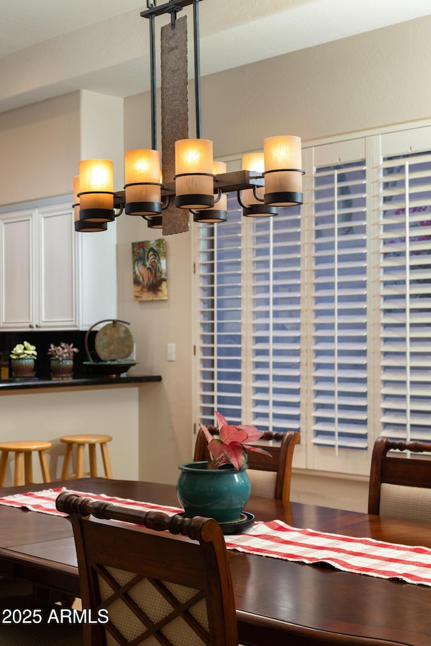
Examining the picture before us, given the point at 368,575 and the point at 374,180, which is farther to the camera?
the point at 374,180

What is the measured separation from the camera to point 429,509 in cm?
239

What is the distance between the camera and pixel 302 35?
3916 millimetres

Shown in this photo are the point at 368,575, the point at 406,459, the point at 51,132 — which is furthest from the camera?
the point at 51,132

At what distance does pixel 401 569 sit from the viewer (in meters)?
1.75

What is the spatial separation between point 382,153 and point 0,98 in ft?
9.13

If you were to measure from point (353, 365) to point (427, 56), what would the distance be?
5.18 ft

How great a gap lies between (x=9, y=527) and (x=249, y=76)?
3136 millimetres

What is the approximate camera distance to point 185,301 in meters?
4.79

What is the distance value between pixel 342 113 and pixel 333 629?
3.14m

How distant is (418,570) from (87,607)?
77cm

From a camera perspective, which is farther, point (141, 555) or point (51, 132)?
point (51, 132)

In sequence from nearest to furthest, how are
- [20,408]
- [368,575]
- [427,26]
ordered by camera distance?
[368,575]
[427,26]
[20,408]

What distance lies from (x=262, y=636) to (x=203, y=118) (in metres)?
3.73

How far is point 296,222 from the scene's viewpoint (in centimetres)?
418

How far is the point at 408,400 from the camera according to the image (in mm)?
3631

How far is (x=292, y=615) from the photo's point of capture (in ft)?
4.79

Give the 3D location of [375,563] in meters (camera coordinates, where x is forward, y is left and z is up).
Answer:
(1.81, -0.39, -0.58)

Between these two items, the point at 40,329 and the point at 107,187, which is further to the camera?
the point at 40,329

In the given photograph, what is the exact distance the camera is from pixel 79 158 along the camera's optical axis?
16.4ft

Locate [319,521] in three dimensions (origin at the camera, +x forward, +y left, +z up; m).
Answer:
(2.26, -0.31, -0.60)

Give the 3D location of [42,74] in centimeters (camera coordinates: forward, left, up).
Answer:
(488, 113, 162)

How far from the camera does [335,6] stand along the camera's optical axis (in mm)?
3572
